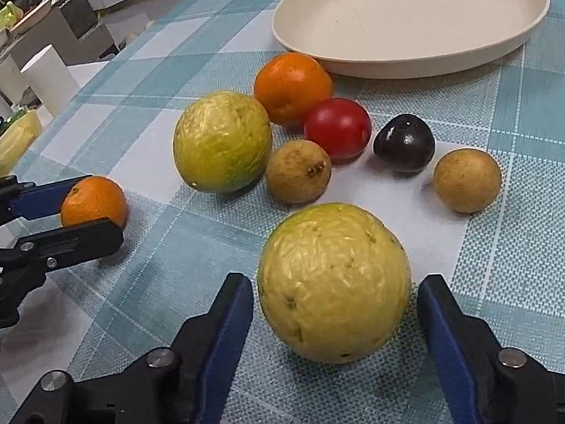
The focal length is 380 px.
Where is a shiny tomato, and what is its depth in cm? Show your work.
Pixel: (337, 129)
Endpoints: (316, 105), (364, 150)
Size in pixels = √((364 − 316)² + (150 − 105)²) = 66 px
Actual size ≈ 3.2 cm
Distance from the camera = focal length × actual size / size in pixels = 380 × 3.2 / 66 = 18.4 cm
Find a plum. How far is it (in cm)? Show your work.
Pixel: (404, 141)
Endpoints: (388, 165), (425, 122)
Size in pixels = √((425 − 388)² + (165 − 122)²) = 57 px
Actual size ≈ 2.6 cm
Distance from the camera = focal length × actual size / size in pixels = 380 × 2.6 / 57 = 17.3 cm
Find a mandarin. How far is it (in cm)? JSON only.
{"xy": [94, 199], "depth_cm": 18.2}
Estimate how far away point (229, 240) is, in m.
0.18
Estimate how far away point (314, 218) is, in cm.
11.4
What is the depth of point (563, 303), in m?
0.12
